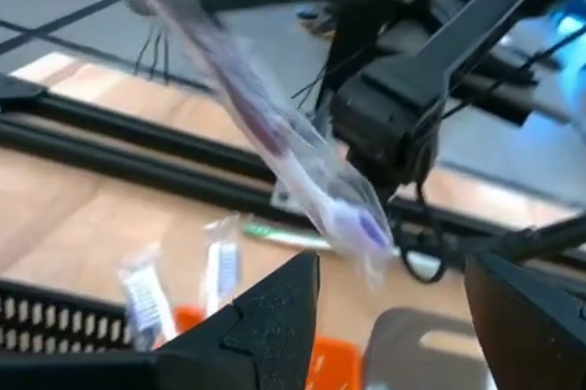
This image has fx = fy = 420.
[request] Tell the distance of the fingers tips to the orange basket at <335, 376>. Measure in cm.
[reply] around 17.0 cm
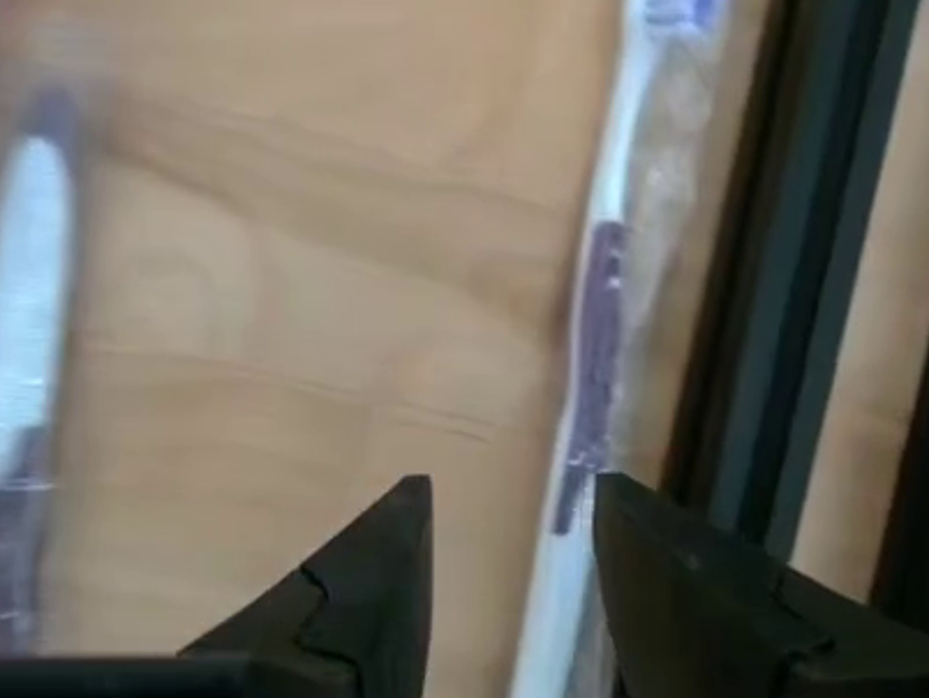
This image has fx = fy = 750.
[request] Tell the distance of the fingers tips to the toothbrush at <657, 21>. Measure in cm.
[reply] around 10.2 cm
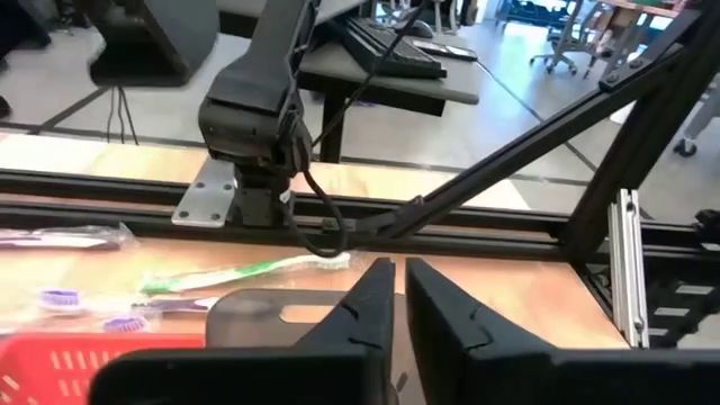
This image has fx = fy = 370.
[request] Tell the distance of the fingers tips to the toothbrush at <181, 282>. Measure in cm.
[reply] around 27.6 cm
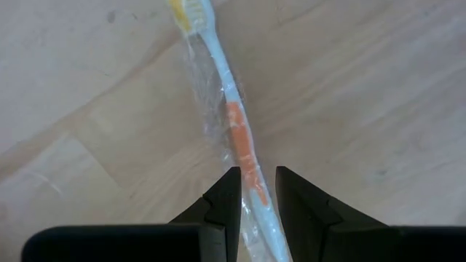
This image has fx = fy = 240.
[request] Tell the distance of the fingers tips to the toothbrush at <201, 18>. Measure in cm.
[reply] around 7.8 cm
